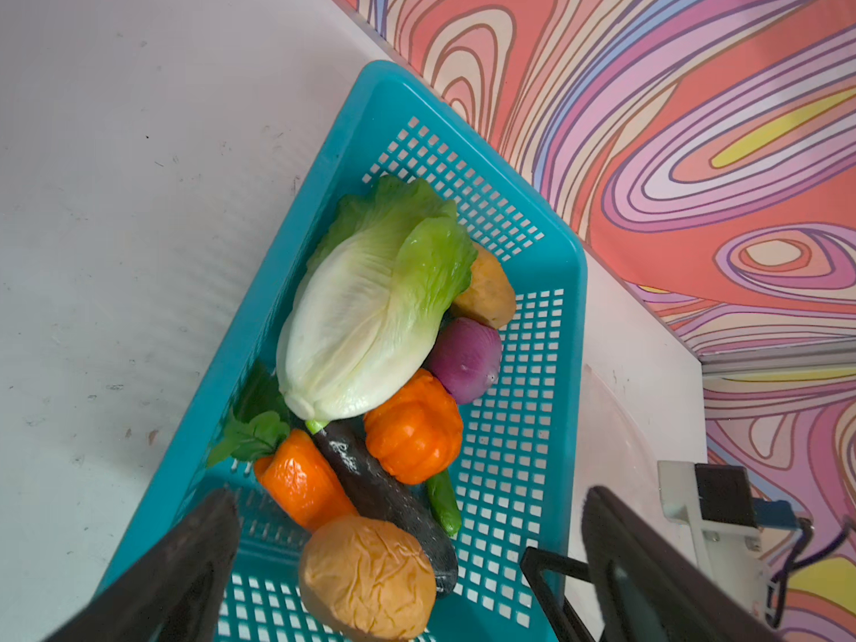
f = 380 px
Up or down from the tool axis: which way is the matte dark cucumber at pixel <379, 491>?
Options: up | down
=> down
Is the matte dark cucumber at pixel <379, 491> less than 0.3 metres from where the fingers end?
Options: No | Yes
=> Yes
